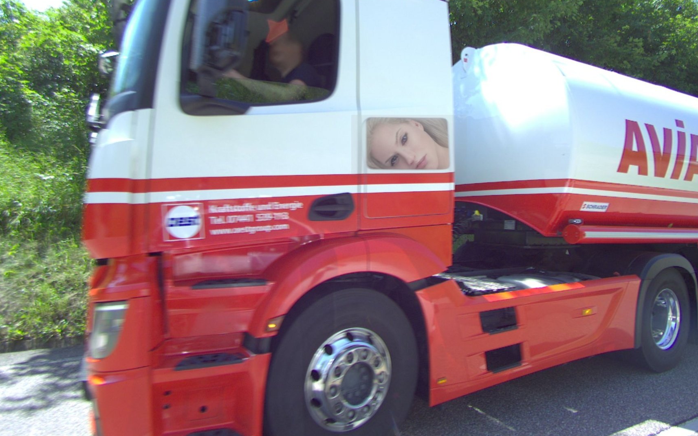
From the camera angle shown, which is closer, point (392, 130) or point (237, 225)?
point (237, 225)

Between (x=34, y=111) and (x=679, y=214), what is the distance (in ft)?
34.6

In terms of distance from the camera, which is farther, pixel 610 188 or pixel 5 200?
pixel 5 200

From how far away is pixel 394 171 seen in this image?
8.60 feet

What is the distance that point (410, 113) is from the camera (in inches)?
106

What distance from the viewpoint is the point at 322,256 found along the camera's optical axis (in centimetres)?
263

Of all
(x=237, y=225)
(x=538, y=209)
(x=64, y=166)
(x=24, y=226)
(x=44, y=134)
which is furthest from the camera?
(x=44, y=134)

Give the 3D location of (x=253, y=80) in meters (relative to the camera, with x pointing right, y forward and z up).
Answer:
(-0.52, 2.19, 0.73)

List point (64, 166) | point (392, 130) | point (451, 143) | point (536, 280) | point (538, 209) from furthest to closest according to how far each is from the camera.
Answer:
1. point (64, 166)
2. point (538, 209)
3. point (536, 280)
4. point (451, 143)
5. point (392, 130)

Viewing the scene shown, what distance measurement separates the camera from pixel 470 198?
2964mm

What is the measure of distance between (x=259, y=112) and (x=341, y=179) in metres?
0.60

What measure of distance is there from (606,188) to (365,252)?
8.84ft

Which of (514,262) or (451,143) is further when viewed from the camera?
(514,262)

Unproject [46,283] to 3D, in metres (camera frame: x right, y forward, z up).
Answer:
(-3.91, 5.09, -0.81)

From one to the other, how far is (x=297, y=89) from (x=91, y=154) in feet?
22.0

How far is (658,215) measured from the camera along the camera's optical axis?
4.58m

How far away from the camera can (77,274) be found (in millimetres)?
5306

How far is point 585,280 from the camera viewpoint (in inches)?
140

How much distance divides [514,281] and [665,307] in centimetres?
213

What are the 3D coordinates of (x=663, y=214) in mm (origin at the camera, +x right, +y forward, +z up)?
(3502, 4559, 39)

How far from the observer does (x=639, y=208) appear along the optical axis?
4297 mm

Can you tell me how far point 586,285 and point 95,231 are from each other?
6.43 metres

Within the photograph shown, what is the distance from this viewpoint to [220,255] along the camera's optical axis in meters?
2.51
